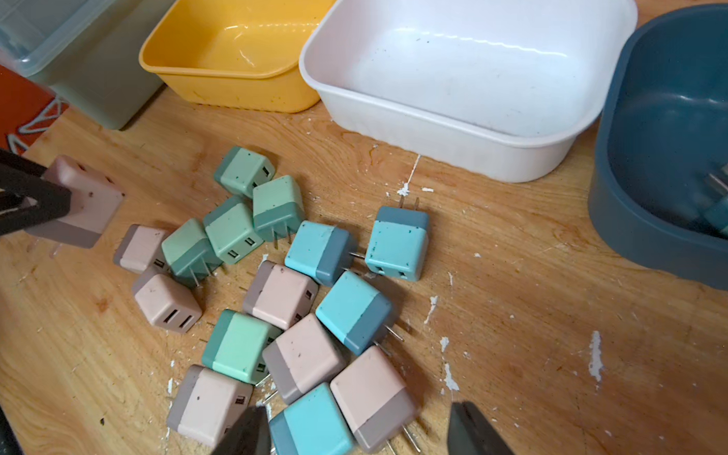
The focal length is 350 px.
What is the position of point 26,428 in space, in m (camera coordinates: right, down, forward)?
(-0.321, 0.178, 0.324)

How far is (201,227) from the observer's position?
34.0 cm

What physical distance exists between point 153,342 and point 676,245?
0.41m

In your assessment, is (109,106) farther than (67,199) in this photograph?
Yes

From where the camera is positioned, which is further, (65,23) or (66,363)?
(65,23)

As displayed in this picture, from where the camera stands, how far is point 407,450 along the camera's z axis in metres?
0.23

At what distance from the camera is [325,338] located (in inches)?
10.16

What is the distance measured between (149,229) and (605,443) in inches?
16.25

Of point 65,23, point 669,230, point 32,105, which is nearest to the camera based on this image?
point 669,230

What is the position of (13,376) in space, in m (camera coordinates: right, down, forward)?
(-0.366, 0.145, 0.355)

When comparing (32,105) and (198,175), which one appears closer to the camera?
(198,175)

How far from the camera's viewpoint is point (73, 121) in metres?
0.57

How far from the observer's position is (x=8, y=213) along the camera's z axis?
0.642 feet

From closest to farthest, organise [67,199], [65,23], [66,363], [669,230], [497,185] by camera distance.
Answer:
[669,230] → [67,199] → [497,185] → [66,363] → [65,23]

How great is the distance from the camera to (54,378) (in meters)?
0.34

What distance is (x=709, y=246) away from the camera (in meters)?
0.18

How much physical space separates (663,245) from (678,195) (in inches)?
3.20

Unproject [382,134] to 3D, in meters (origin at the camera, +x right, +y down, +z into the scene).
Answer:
(0.018, -0.085, 0.339)

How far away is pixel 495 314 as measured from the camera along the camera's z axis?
0.852 feet

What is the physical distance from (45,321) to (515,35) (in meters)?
0.58

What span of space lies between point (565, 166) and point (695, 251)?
4.84 inches

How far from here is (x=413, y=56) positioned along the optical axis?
0.40 metres

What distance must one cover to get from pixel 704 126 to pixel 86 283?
606 millimetres
